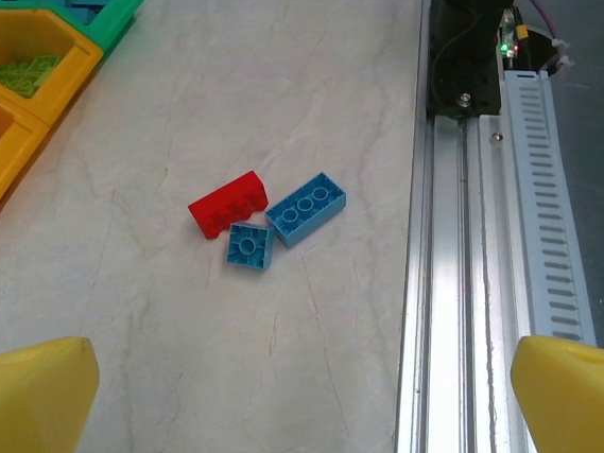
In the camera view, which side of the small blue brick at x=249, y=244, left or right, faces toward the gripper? right
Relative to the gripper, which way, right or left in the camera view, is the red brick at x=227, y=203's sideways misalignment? left
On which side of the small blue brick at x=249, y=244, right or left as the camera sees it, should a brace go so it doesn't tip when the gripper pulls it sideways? right
